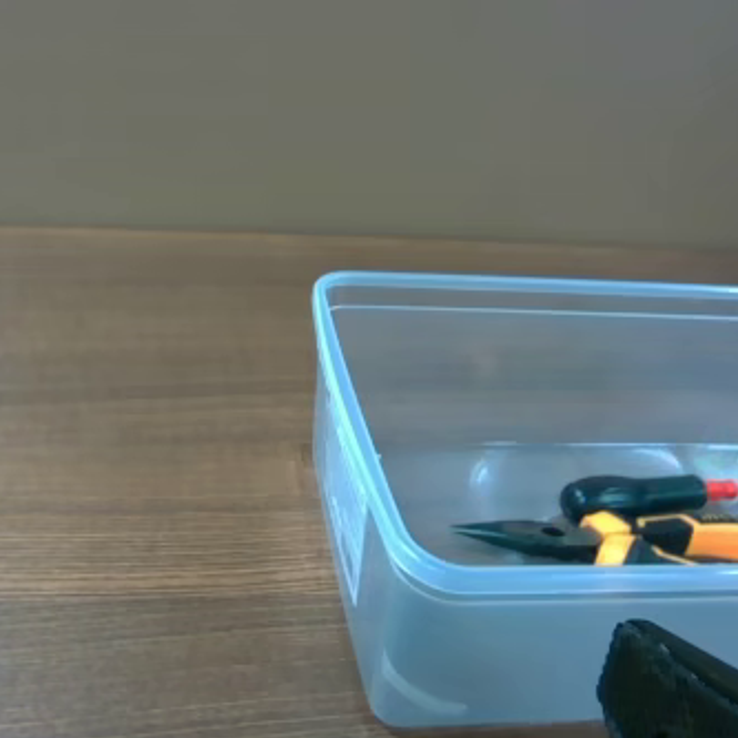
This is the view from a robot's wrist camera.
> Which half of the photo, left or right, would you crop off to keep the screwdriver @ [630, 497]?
left
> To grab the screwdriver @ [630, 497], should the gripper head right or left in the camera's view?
right
